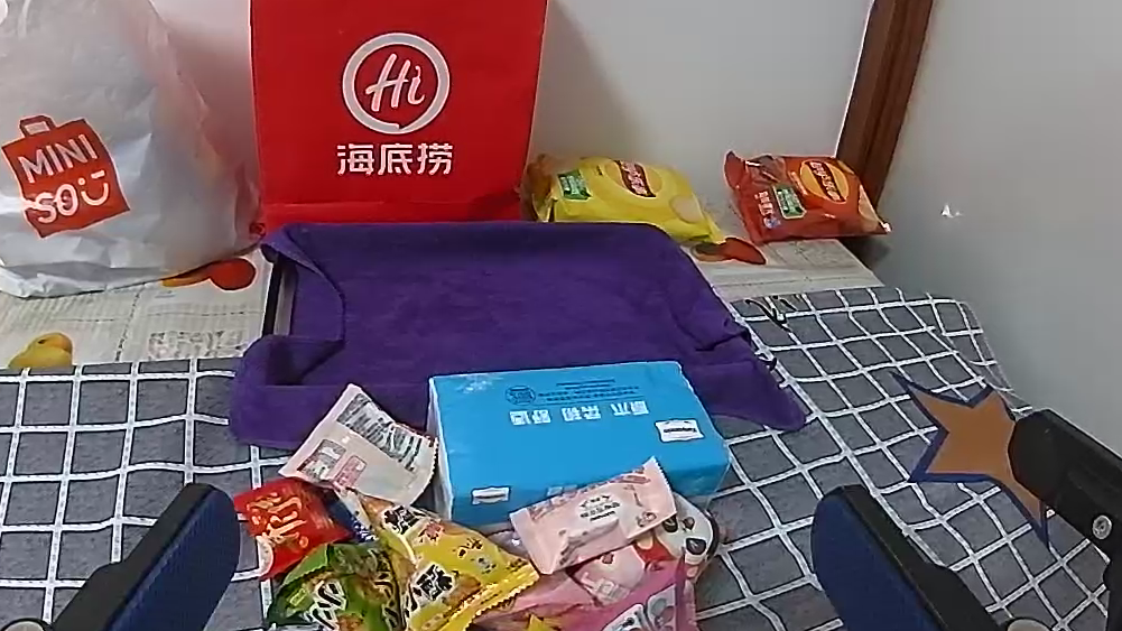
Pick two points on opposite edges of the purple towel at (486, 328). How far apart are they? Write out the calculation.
Physical span ≈ 33.1 cm
Edge pixels: (265, 337), (734, 320)
Apparent span = sqrt((734 - 265)^2 + (337 - 320)^2) = 469 px
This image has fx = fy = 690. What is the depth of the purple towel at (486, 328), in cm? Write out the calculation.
Depth = focal length * physical span / apparent span = 690 * 33.1 / 469 = 48.7 cm
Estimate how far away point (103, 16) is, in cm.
37.7
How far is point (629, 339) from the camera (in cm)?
52.2
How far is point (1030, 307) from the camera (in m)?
0.58
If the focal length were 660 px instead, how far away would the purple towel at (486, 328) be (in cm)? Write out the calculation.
Depth = focal length * physical span / apparent span = 660 * 33.1 / 469 = 46.6 cm
